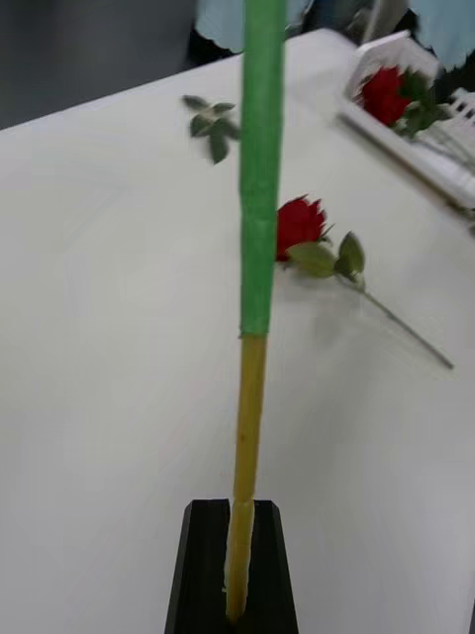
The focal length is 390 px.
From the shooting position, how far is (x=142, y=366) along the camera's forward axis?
1.249 feet

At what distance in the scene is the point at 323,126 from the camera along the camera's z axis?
75.5 cm

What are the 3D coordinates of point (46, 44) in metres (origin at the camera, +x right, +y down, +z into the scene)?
(-0.983, -1.420, 1.993)

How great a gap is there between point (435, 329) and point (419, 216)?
9.87 inches

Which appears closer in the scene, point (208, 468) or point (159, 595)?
point (159, 595)

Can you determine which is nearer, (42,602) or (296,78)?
(42,602)

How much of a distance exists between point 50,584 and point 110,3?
3.134 metres

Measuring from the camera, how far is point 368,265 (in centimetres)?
57.5

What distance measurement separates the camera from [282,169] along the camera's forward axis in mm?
634

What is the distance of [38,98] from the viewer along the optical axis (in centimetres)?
176.6

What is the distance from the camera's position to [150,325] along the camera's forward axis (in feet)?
1.335

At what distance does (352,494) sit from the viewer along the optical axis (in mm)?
382

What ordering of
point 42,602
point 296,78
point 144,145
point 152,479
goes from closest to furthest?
1. point 42,602
2. point 152,479
3. point 144,145
4. point 296,78

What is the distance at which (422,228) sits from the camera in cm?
67.9

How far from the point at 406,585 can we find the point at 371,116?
79.3 centimetres

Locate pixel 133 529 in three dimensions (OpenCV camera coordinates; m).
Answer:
(-0.082, 0.169, 0.307)

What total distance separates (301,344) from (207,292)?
126mm

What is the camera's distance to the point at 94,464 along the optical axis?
0.322 metres

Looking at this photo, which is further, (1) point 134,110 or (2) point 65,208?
(1) point 134,110

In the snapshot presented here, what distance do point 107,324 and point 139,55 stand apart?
2389 mm

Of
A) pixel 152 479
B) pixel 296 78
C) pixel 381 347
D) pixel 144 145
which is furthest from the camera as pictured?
pixel 296 78

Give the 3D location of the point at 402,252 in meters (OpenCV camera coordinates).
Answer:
(0.269, -0.105, 0.622)

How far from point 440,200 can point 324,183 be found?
27.4cm
